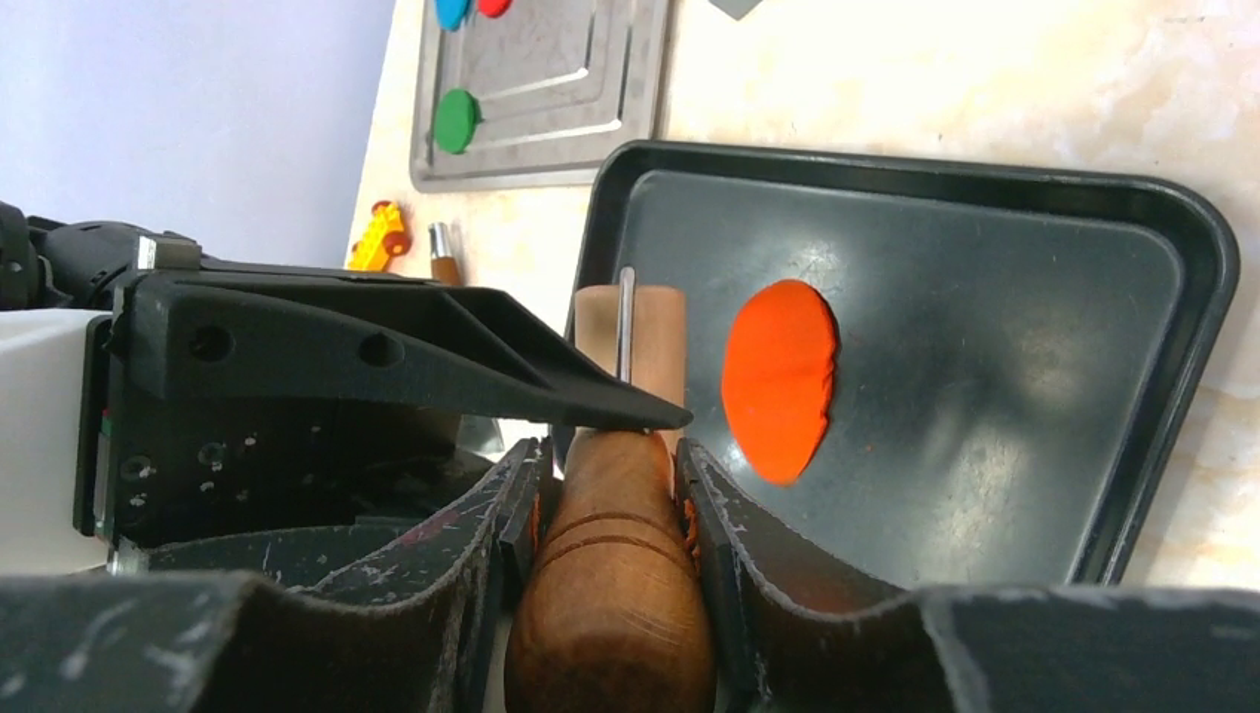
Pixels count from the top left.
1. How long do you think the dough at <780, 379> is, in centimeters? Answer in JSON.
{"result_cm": 11.8}
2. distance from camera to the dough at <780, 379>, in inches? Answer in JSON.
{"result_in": 14.5}
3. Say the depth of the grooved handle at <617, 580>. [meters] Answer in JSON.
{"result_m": 0.076}
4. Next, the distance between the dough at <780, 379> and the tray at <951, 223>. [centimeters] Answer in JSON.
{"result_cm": 11.9}
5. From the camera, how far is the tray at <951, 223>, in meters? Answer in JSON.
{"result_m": 0.308}
